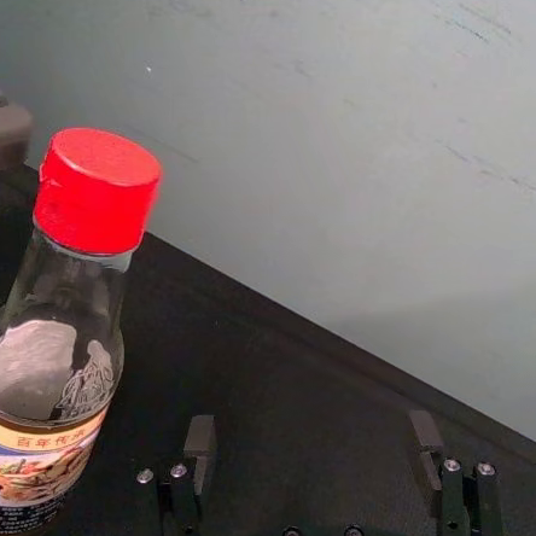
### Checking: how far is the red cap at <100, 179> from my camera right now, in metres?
Its depth is about 0.119 metres.

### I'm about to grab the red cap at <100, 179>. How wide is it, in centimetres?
That'd be about 2.9 centimetres.

